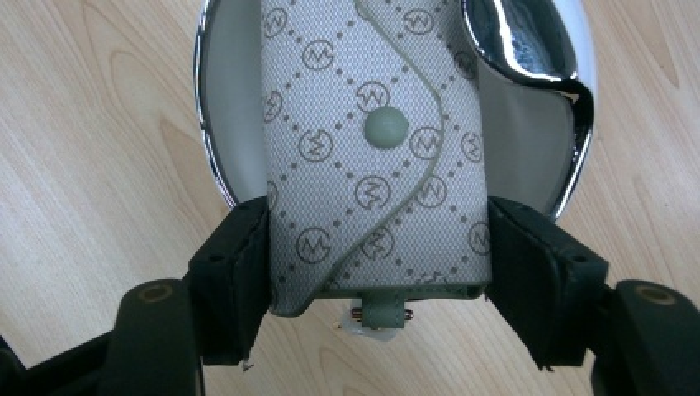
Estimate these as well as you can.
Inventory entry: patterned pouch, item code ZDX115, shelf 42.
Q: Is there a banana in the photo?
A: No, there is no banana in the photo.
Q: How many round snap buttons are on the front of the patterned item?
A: One.
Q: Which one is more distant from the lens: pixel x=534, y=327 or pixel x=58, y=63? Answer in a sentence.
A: Pixel x=58, y=63 is further.
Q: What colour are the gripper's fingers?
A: Black.
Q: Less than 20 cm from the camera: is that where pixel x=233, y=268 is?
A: yes
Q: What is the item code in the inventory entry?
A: The item code is ZDX115.
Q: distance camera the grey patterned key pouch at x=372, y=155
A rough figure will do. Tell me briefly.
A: Around 8 cm.
